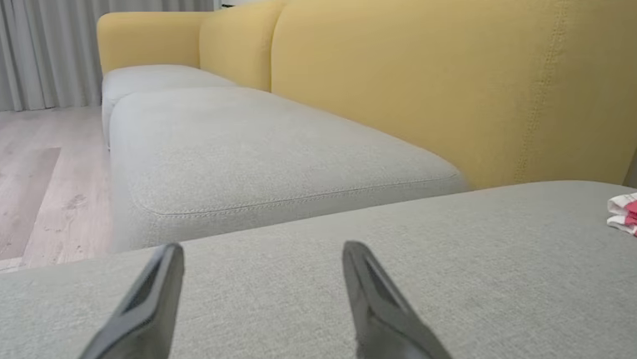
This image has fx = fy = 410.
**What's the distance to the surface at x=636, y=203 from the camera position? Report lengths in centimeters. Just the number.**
40.1

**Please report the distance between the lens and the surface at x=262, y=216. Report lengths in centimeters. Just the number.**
54.2

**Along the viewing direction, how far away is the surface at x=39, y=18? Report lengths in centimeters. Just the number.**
285.2

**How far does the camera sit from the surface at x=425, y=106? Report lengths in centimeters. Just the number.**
86.0

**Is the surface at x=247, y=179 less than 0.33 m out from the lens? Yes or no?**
no

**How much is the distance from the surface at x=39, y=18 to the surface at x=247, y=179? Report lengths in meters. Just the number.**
3.238

